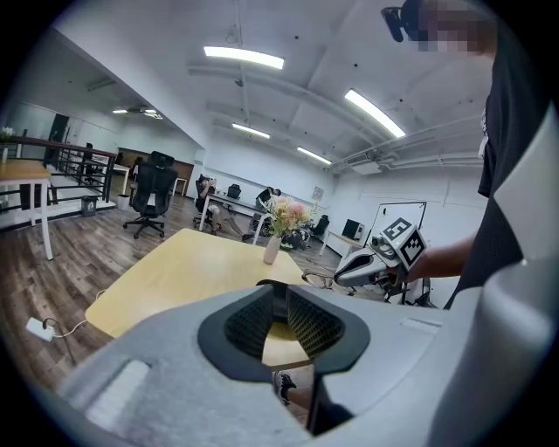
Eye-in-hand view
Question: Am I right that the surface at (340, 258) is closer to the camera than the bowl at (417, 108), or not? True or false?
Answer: Not in the image.

Question: Which is the far one, the surface at (229, 195) or the surface at (166, 283)?
Answer: The surface at (229, 195).

Question: Is the surface at (281, 125) further away from the camera than the tabletop at (193, 263)? True or false?
Answer: True.

Question: How far are the surface at (193, 299) and the surface at (311, 172) from each other? Measure in feet. A rough figure will do. Say it as you would aloud.
Answer: Nineteen feet.

